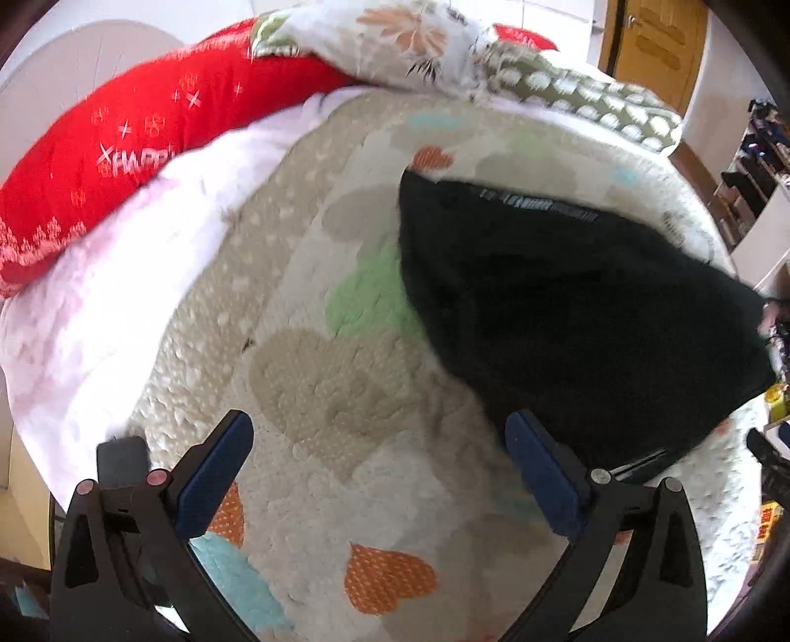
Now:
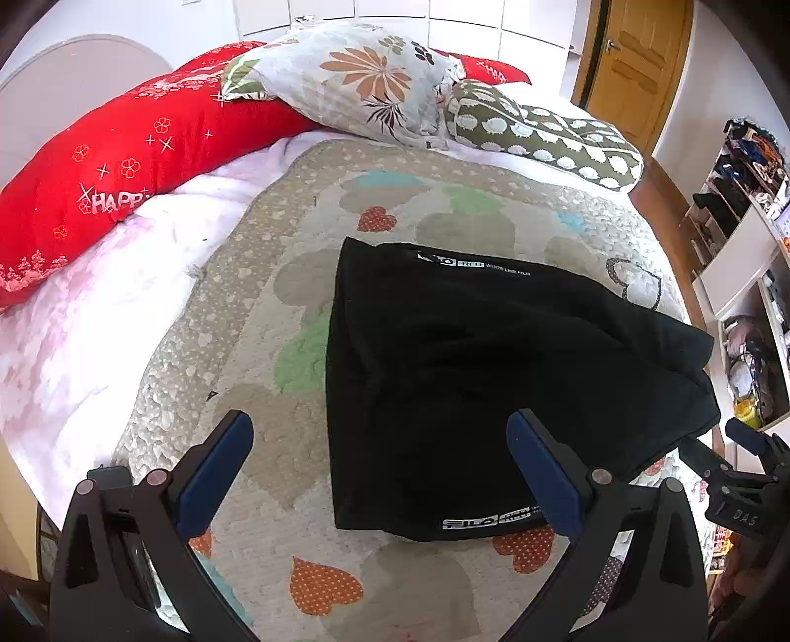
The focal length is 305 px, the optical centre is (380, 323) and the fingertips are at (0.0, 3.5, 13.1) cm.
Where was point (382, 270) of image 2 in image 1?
[448, 203]
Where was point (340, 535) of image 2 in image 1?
[412, 511]
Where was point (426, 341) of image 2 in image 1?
[507, 273]
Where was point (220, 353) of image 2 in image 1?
[259, 298]
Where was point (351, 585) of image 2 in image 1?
[423, 574]
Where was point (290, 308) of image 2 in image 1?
[343, 243]
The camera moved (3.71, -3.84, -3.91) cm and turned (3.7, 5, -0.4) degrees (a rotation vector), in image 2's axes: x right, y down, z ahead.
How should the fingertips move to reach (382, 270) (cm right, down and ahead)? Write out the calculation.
Same point in image 1: (448, 203)
Lens distortion: too large to triangulate
Depth by eye ≈ 30.2 cm
Right of the camera = (x - centre x) · depth / focal length = (382 - 380) · 30.2 / 305 = 0.2 cm
Down from the camera = (y - centre y) · depth / focal length = (270 - 323) · 30.2 / 305 = -5.2 cm
From the fingertips = (right, down, depth) - fingertips = (0.2, -5.2, 30.2) - (0.0, 3.5, 13.1) = (0.2, -8.7, 17.1) cm
Between the fingers? no
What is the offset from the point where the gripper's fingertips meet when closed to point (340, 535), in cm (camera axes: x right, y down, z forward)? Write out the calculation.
Same point in image 1: (412, 511)
Lens distortion: too large to triangulate
Depth by eye ≈ 19.6 cm
Right of the camera ≈ -3.1 cm
Down from the camera ≈ 16.6 cm
From the fingertips = (right, down, depth) - fingertips = (-3.1, 16.6, 19.6) - (0.0, 3.5, 13.1) = (-3.1, 13.1, 6.5) cm
Between the fingers? no
